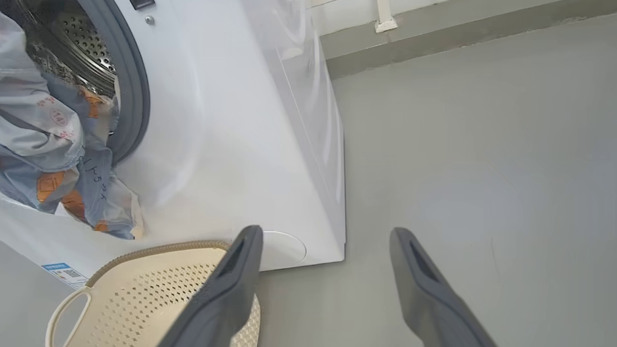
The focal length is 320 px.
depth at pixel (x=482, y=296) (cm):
44
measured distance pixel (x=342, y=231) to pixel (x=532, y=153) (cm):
39
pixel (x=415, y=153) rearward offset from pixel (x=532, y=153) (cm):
11
